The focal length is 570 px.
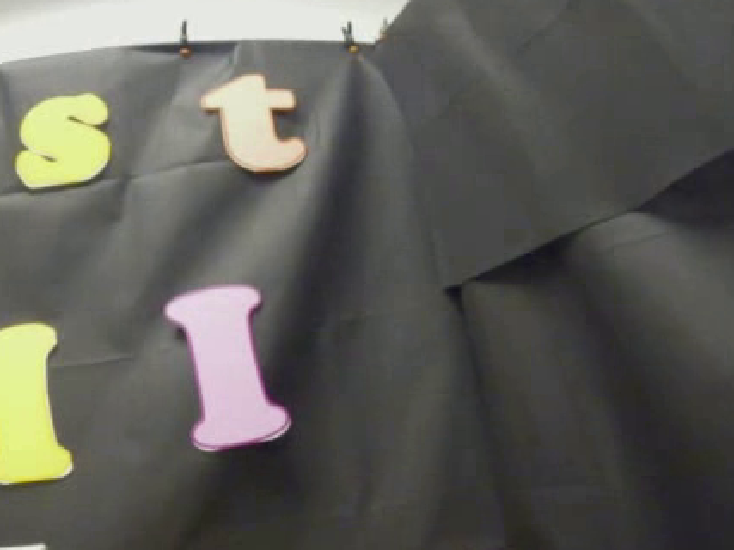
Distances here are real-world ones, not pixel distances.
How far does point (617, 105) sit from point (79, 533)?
1.086 metres

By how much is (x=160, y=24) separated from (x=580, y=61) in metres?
1.103

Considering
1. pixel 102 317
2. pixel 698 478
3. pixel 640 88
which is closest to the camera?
pixel 698 478

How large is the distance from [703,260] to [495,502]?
613mm

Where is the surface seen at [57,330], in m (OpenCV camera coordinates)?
(-0.527, 0.094, 0.833)

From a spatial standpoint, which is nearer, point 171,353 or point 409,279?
point 171,353

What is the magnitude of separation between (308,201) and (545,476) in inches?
27.29

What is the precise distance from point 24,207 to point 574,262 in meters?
0.954

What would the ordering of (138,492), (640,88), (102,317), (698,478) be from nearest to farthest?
1. (698,478)
2. (640,88)
3. (138,492)
4. (102,317)

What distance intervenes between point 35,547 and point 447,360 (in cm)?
77.3

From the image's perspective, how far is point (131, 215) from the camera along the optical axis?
3.143 feet

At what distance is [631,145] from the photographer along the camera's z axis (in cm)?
66.4

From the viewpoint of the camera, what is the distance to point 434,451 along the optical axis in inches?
35.74

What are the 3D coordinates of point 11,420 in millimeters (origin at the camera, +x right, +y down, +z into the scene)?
(-585, 255, 742)

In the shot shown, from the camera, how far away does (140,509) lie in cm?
74.1

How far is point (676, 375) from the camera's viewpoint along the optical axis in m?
0.591

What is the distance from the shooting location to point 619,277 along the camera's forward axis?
67.5 centimetres

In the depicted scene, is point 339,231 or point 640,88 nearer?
point 640,88

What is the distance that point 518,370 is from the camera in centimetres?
86.4

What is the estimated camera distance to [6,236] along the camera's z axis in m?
0.862

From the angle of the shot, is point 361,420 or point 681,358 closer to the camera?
point 681,358

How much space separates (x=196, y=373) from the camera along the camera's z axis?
34.04 inches

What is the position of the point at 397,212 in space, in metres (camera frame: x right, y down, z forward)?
(0.062, -0.141, 1.080)
